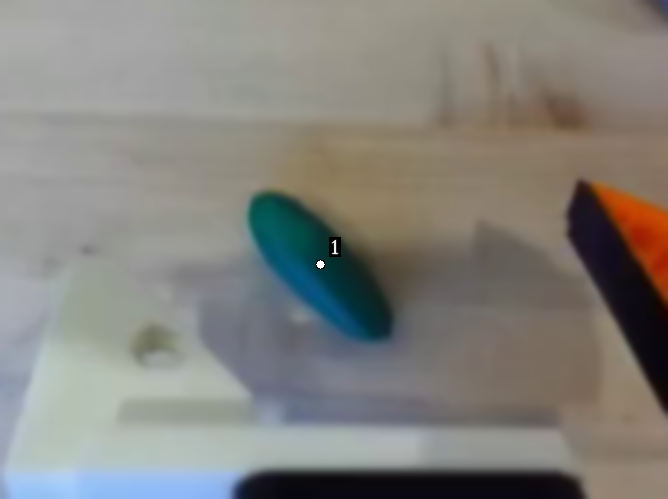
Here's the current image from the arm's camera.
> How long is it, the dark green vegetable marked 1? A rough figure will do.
9 cm
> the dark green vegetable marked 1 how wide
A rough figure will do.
4 cm
